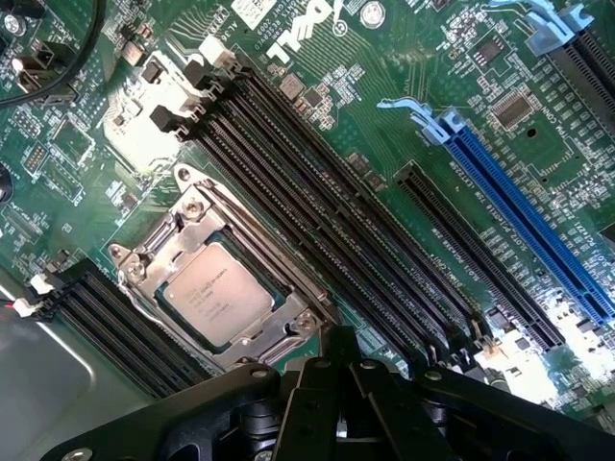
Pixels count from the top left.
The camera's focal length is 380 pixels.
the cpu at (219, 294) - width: 0.039 meters
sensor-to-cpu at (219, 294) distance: 0.169 meters
